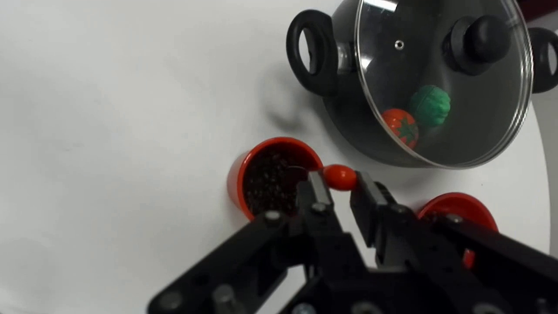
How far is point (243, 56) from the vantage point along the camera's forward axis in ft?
1.256

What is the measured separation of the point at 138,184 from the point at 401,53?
299mm

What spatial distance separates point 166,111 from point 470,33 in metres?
0.320

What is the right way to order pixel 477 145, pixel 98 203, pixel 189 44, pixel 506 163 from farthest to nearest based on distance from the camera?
pixel 506 163 → pixel 477 145 → pixel 189 44 → pixel 98 203

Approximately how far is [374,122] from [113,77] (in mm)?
275

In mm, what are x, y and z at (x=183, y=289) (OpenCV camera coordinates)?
(-26, 36, 86)

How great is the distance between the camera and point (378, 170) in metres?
0.443

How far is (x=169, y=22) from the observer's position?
1.168 ft

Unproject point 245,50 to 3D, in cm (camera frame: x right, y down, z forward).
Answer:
(-4.0, -12.8, 38.4)

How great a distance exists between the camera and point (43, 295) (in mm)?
309

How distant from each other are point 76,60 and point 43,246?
0.612 feet

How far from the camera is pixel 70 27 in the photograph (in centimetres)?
32.4

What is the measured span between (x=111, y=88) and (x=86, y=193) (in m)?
0.111

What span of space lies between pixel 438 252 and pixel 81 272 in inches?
13.53

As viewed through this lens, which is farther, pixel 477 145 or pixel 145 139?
pixel 477 145

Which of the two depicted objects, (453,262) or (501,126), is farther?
(501,126)

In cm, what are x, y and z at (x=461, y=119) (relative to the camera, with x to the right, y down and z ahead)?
(24.9, -5.0, 43.6)

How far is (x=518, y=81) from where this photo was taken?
40.5 cm

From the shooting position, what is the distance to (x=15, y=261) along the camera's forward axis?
0.992 feet

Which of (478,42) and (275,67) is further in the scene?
(275,67)

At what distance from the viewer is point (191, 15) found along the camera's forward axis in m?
0.364

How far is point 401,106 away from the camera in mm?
448

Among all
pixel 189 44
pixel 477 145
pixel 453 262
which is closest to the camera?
pixel 453 262
